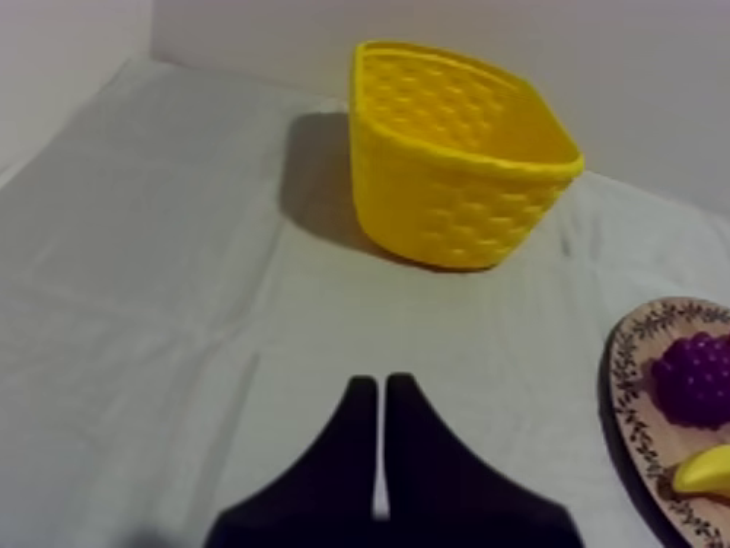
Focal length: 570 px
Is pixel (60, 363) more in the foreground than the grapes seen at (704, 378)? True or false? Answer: true
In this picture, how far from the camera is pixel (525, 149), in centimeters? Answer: 53 centimeters
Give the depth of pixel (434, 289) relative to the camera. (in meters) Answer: 0.45 meters
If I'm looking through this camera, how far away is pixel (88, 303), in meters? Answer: 0.36 meters
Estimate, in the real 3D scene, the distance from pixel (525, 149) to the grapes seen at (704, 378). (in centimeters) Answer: 28 centimeters
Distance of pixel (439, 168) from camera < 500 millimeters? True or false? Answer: true
